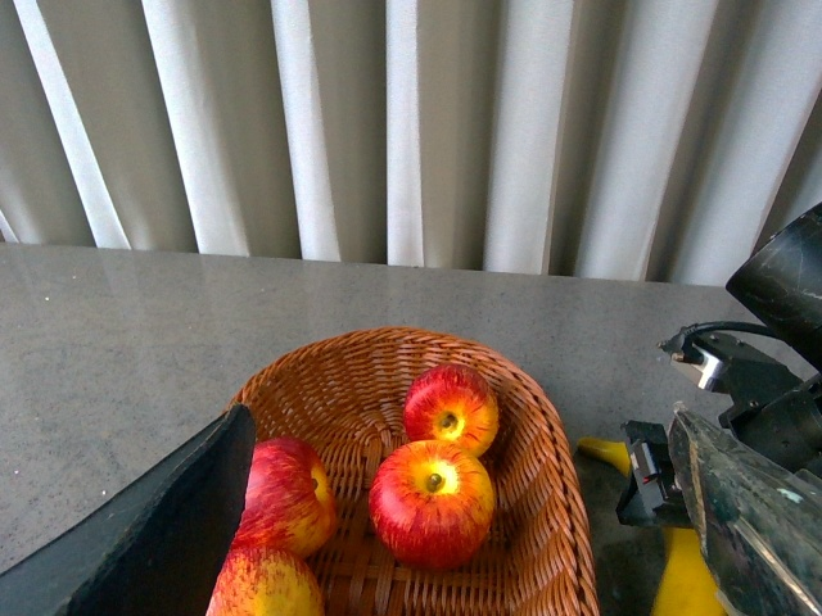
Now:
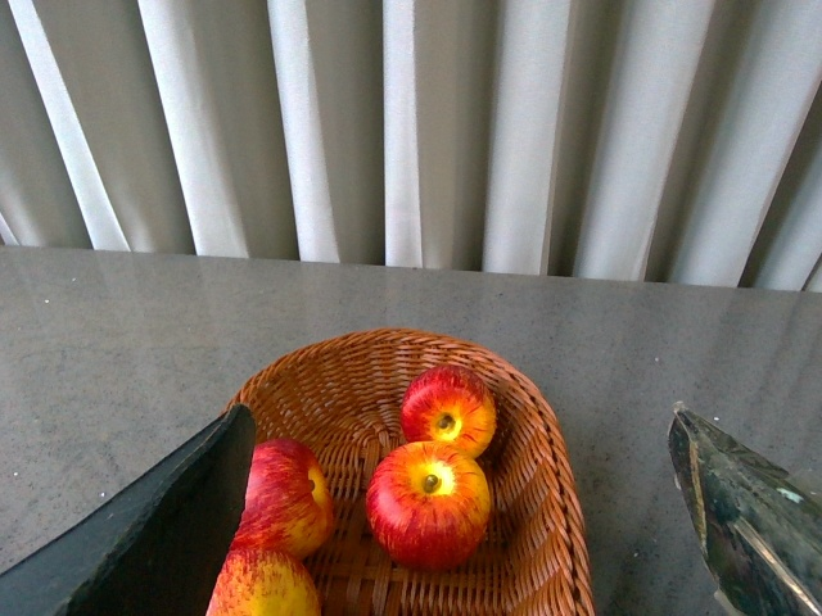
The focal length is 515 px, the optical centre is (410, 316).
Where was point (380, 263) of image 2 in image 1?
[382, 262]
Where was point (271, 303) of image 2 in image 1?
[272, 301]
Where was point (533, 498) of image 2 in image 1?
[537, 497]
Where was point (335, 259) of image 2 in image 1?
[337, 258]
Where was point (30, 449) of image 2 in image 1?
[31, 447]
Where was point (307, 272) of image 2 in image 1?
[308, 271]
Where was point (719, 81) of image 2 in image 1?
[722, 81]
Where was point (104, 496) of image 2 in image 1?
[105, 494]
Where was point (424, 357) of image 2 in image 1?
[426, 356]
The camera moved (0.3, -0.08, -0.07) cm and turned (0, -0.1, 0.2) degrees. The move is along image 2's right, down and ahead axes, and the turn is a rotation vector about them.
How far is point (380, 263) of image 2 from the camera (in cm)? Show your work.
Same point in image 1: (382, 262)
Lens distortion: small
Corrected for the turn = (382, 262) rotated by (0, 0.1, -0.2) degrees = (383, 262)
Shift in x = 383 - 380 = 3 px, too small to triangulate
Depth by eye ≈ 73.7 cm
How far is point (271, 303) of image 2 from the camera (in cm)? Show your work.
Same point in image 1: (272, 301)
Lens distortion: small
Corrected for the turn = (272, 301) rotated by (0, 0.1, -0.2) degrees = (273, 301)
Shift in x = 273 - 271 = 2 px, too small to triangulate
Depth by eye ≈ 61.7 cm
